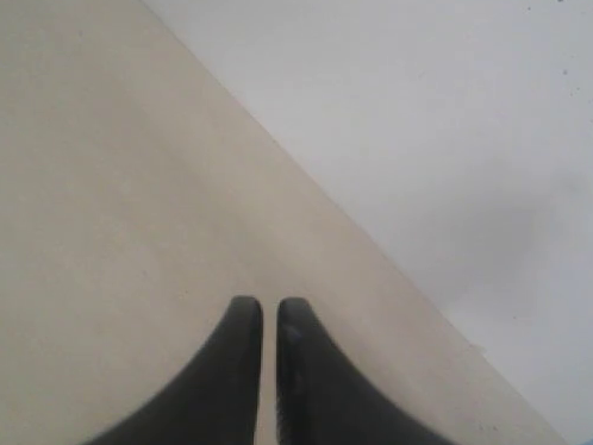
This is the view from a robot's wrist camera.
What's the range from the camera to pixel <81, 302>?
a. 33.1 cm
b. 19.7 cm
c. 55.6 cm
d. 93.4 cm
a

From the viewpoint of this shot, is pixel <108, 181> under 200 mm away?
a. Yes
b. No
b

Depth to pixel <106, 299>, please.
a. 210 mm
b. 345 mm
b

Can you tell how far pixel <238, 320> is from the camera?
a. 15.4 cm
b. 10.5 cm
b

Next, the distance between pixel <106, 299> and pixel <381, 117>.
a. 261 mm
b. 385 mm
b

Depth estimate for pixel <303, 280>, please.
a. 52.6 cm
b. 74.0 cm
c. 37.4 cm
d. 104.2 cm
a

